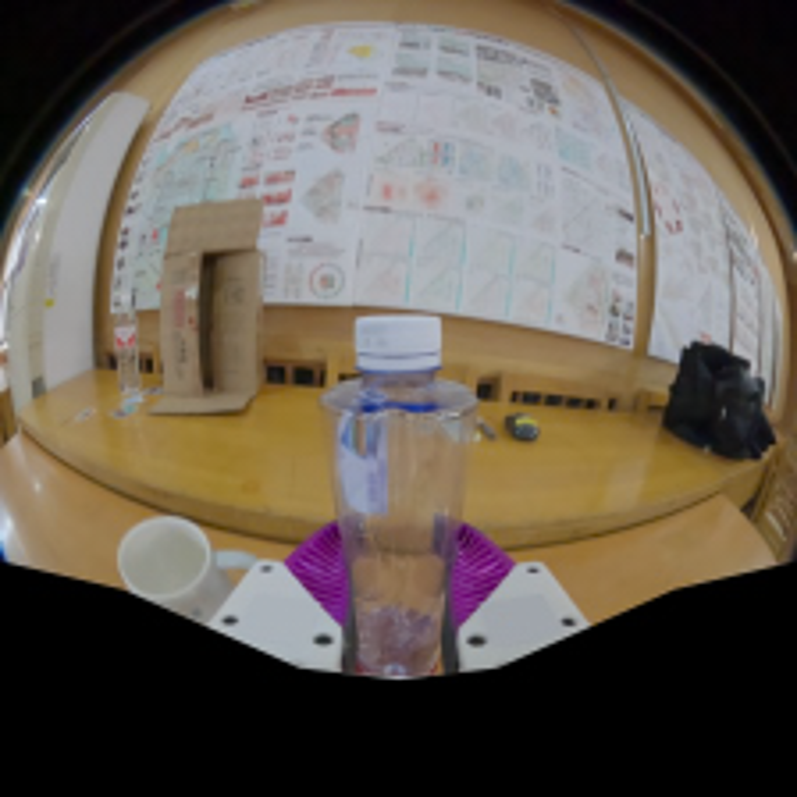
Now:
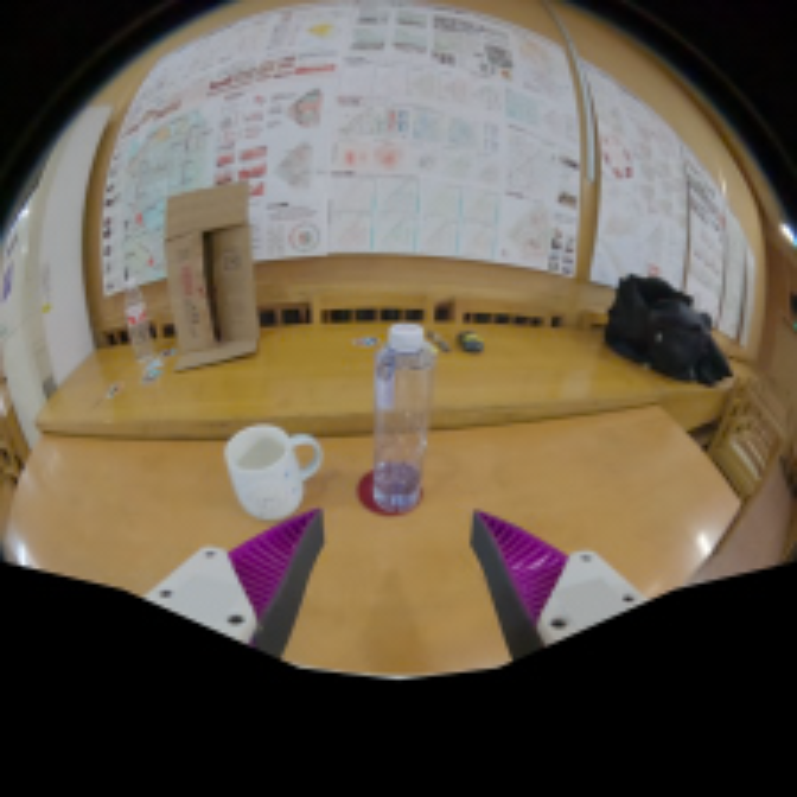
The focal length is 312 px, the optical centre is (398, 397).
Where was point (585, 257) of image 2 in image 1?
[644, 326]
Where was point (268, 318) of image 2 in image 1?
[277, 375]
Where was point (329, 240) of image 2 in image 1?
[355, 287]
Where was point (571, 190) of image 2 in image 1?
[628, 246]
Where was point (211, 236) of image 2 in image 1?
[215, 260]
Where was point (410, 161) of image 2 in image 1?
[456, 202]
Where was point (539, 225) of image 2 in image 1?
[597, 287]
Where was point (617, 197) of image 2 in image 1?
[671, 255]
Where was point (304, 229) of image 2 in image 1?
[327, 271]
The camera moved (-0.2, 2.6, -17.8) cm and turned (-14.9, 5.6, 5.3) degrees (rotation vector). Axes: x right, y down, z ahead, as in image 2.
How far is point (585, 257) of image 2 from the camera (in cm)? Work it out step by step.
Match in image 1: (644, 326)
Lens distortion: too large to triangulate
Estimated depth ≈ 89.2 cm
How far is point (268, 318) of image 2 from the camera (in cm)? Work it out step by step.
Match in image 1: (277, 375)
Lens distortion: too large to triangulate
Estimated depth ≈ 86.0 cm
